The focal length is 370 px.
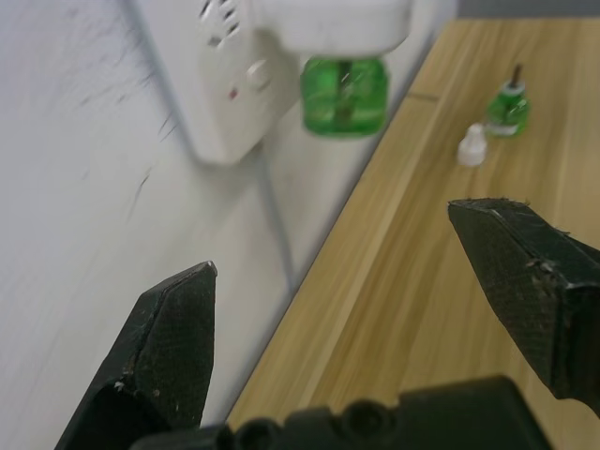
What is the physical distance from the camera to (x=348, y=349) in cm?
29.3

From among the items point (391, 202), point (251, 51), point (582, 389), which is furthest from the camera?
point (391, 202)

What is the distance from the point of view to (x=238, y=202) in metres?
0.25

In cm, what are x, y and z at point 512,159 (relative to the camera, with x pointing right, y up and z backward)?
(21.3, 6.5, -37.0)

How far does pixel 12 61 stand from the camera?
12.1cm

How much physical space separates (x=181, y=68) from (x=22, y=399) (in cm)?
16.4

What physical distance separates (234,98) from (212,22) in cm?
3.6

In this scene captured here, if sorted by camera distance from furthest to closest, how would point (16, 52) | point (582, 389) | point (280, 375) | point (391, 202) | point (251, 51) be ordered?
point (391, 202), point (280, 375), point (251, 51), point (16, 52), point (582, 389)

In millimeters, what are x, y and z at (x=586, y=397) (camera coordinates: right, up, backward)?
(52, -32, -67)

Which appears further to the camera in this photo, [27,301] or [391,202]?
[391,202]

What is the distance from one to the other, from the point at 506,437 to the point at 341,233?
32.6cm

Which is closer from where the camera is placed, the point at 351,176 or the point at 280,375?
the point at 280,375

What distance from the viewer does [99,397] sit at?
0.200ft

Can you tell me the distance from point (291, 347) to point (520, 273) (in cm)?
24.7

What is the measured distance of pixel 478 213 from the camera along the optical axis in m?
0.09

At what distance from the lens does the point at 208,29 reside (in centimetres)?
15.2

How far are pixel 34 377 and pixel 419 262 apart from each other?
0.29m

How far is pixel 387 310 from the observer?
1.030 feet

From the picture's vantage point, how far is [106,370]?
65 mm

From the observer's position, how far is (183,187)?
0.666ft

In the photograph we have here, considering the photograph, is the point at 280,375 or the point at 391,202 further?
the point at 391,202

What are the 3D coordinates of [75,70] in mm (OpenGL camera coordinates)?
(-86, 58, -138)

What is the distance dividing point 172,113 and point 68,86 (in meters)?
0.05
